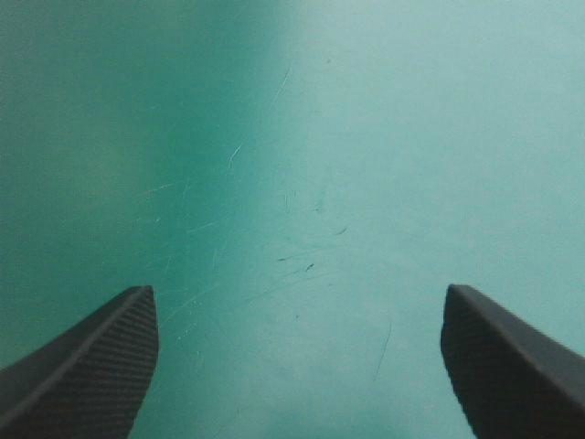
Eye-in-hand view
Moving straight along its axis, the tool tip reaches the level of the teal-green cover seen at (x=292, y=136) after 0.23 m.
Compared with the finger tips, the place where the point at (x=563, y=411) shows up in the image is lower.
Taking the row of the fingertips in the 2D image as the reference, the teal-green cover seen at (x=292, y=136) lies above it.
